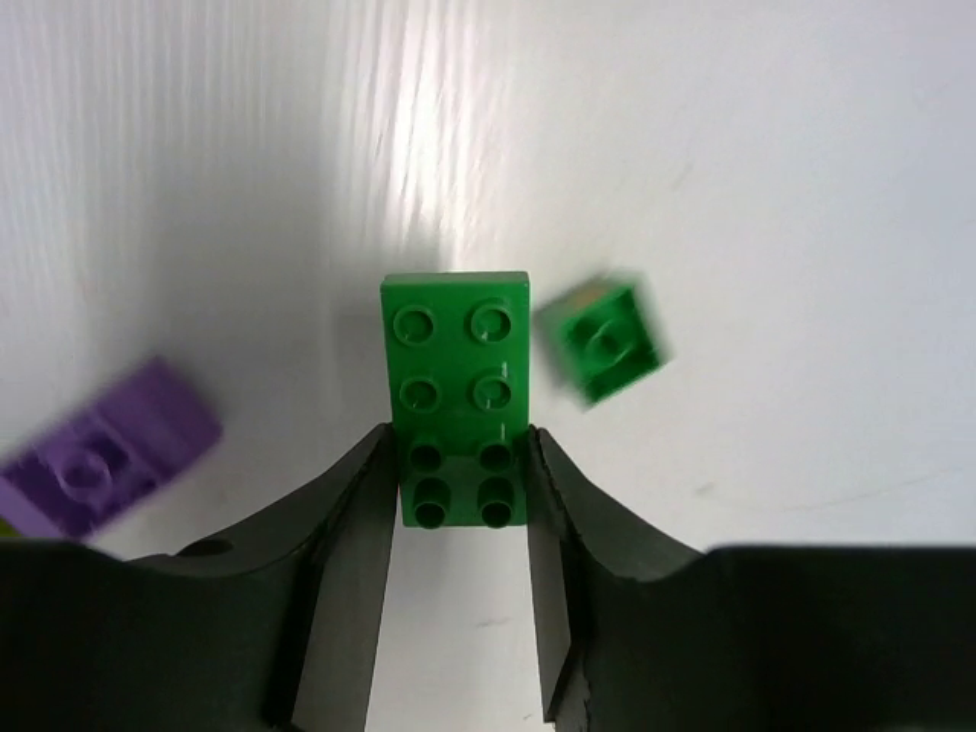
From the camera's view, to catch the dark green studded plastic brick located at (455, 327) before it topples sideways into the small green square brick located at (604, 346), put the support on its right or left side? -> right
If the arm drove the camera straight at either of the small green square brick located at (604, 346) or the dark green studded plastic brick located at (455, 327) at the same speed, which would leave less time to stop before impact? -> the dark green studded plastic brick
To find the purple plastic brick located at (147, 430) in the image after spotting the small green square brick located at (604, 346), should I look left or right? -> left
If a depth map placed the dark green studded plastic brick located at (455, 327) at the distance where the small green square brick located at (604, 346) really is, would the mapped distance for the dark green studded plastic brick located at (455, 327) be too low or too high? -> too high
